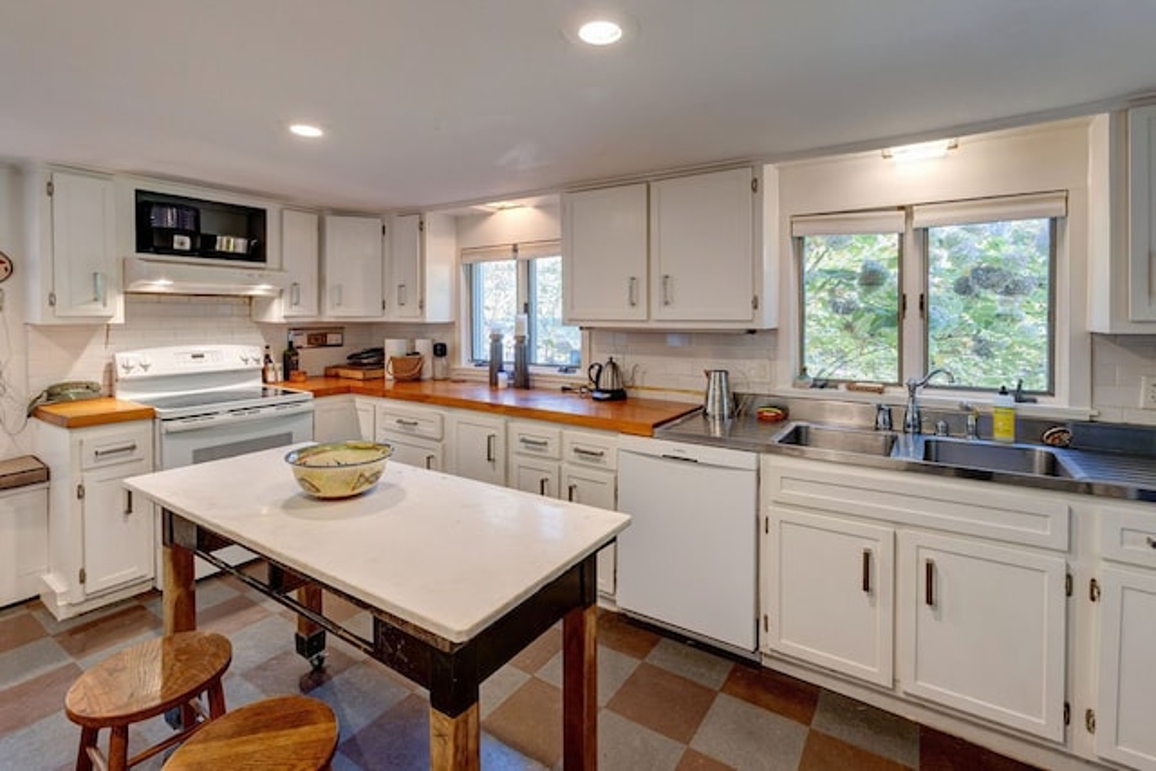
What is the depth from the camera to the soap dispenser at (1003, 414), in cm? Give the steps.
Edge pixels: (1004, 386), (1003, 442)
Physical size across the view ≈ 22.1 cm
Size in the image = √((1004 − 1003)² + (442 − 386)²) = 56 px
Focal length ≈ 590 px
Depth = focal length × physical size / size in the image = 590 × 22.1 / 56 = 232.8 cm
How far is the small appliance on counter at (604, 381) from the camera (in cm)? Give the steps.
Edge pixels: (608, 357), (608, 401)
Physical size across the view ≈ 24.2 cm
Size in the image = 401 − 357 = 44 px
Depth = focal length × physical size / size in the image = 590 × 24.2 / 44 = 324.5 cm
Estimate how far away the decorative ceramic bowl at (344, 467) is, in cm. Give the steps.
Edge pixels: (285, 461), (391, 453)
Physical size across the view ≈ 29.9 cm
Size in the image = √((391 − 285)² + (461 − 453)²) = 106 px
Depth = focal length × physical size / size in the image = 590 × 29.9 / 106 = 166.4 cm
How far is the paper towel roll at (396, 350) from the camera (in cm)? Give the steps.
Edge pixels: (390, 338), (390, 379)
Physical size across the view ≈ 28.6 cm
Size in the image = 379 − 338 = 41 px
Depth = focal length × physical size / size in the image = 590 × 28.6 / 41 = 411.6 cm
